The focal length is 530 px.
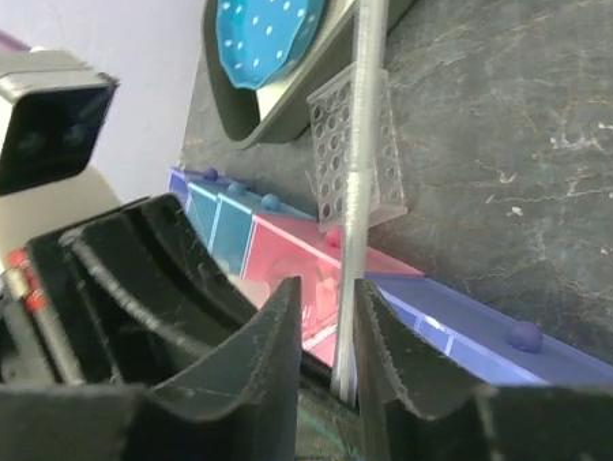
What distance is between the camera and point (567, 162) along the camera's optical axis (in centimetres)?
32.3

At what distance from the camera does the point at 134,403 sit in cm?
3.5

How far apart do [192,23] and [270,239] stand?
527 millimetres

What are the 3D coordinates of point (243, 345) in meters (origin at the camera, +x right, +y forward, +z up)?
(-0.011, 0.097, -0.021)

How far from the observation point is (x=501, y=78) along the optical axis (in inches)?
14.46

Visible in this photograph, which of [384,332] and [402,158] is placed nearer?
[384,332]

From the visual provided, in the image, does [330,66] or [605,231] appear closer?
[605,231]

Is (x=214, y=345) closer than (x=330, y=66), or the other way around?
(x=214, y=345)

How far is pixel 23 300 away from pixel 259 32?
1.485 feet

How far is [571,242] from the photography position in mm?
318

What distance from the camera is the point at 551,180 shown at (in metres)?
0.332

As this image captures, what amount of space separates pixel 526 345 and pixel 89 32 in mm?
757

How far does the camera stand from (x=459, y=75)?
1.309 ft

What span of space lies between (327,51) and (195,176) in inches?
10.32

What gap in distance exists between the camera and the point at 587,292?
1.007 ft

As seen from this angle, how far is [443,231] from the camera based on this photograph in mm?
400

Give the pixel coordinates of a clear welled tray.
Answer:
[333, 149]

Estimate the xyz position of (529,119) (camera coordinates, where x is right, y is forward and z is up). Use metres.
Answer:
(0.150, 0.348, 0.075)
